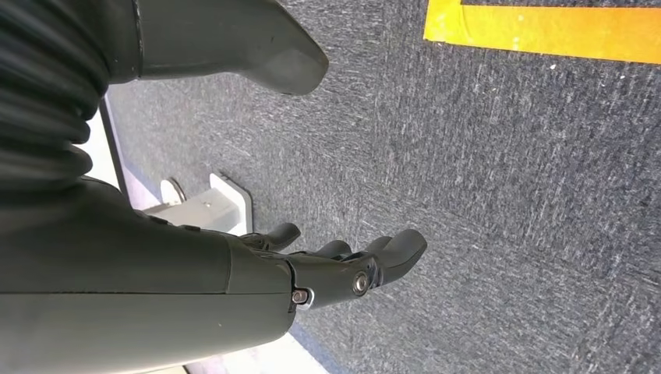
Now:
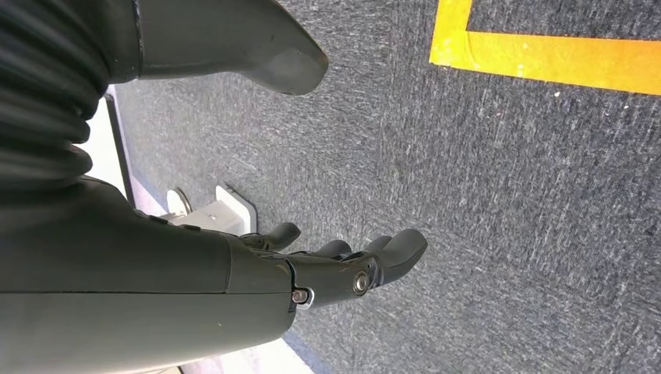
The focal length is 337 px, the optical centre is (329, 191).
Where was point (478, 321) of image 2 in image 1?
[474, 299]
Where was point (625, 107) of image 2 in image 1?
[621, 77]
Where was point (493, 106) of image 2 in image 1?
[489, 81]
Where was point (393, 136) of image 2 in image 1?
[387, 116]
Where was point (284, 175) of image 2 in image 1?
[279, 160]
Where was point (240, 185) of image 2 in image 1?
[234, 172]
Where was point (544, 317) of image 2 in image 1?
[540, 292]
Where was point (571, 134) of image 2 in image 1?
[567, 107]
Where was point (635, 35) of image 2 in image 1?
[632, 2]
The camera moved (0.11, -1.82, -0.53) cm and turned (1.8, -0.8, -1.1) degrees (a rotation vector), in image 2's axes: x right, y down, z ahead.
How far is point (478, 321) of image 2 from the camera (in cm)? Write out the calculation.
Same point in image 1: (474, 299)
Lens distortion: small
With the camera's turn undone = (474, 299) rotated by (-1.8, 0.8, 1.1) degrees = (479, 314)
Disparity in y = 314 - 321 = -7 px, too small to triangulate
Depth ≈ 73.6 cm
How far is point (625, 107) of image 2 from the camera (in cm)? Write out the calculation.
Same point in image 1: (621, 77)
Lens distortion: small
With the camera's turn undone = (621, 77) rotated by (-1.8, 0.8, 1.1) degrees = (628, 93)
Disparity in y = 93 - 107 = -14 px
Pixels from centre = 93 - 191 = -98 px
Depth = (focal length * move down - pixels from centre * move ahead) / disparity = (337 * (-1.82) - (-98) * (-0.53)) / (-14) = (-613.34 - 51.94) / (-14) = -665.28 / (-14) = 47.5 cm
